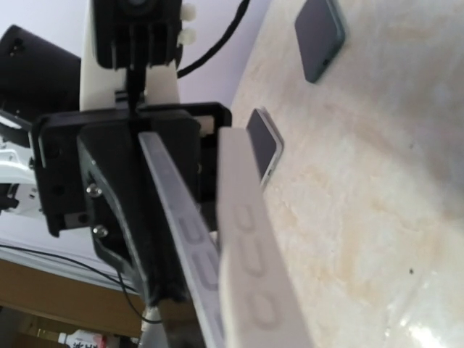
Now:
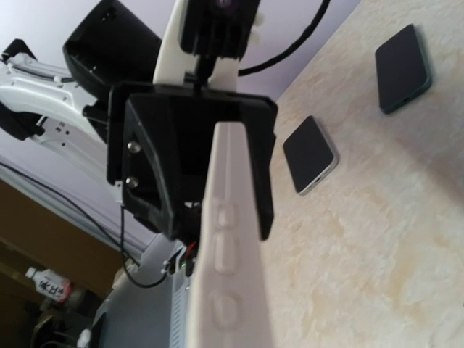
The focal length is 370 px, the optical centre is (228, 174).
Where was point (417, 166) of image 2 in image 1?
[346, 128]
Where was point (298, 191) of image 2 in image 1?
hidden
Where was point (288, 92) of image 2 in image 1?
[239, 91]
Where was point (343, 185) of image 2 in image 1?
[290, 170]
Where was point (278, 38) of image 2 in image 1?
[214, 41]
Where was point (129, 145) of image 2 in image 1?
moved
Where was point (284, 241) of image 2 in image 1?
hidden
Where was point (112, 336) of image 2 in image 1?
out of view
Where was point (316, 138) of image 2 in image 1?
[262, 129]
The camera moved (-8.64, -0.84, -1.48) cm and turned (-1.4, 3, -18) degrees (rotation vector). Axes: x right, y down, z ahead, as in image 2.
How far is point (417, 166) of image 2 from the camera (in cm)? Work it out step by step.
In image 1: (346, 128)
Lens distortion: too large to triangulate
Estimated depth ≈ 32.7 cm
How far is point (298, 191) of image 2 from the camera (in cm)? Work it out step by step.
In image 1: hidden, so can't triangulate
Estimated depth ≈ 47.5 cm
